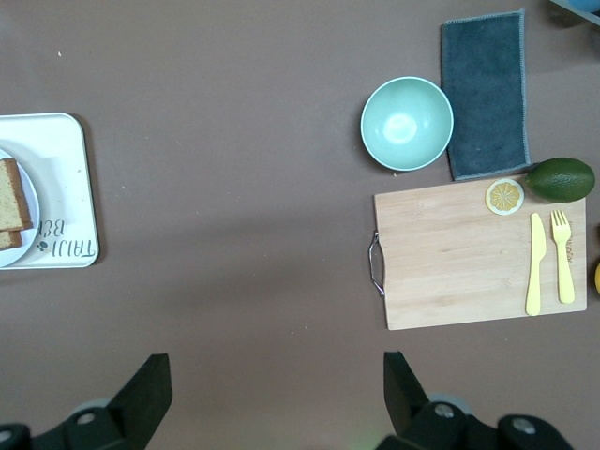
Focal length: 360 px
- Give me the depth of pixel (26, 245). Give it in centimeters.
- About 64 cm from the camera.
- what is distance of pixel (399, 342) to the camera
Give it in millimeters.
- The depth is 632 mm.
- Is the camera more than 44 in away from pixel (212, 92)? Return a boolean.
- False
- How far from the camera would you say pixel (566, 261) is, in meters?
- Maybe 0.58 m.
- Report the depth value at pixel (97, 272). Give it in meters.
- About 0.64 m from the camera.
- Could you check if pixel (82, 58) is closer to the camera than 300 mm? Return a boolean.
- False
